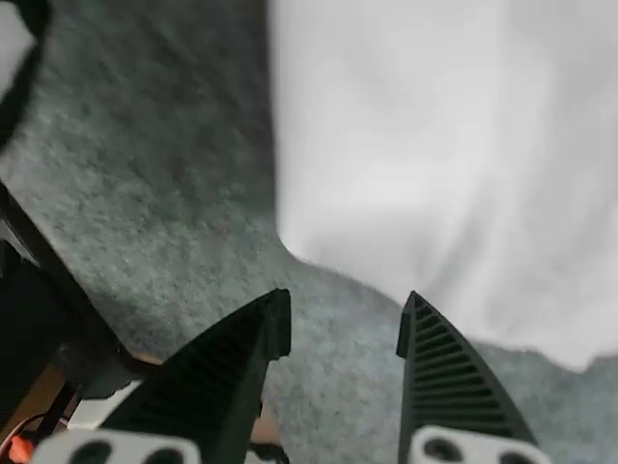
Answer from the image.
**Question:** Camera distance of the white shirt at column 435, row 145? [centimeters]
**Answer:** roughly 12.4 cm

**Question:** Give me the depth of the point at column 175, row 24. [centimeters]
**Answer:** roughly 11.0 cm

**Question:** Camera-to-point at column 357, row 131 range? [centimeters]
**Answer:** roughly 12.3 cm

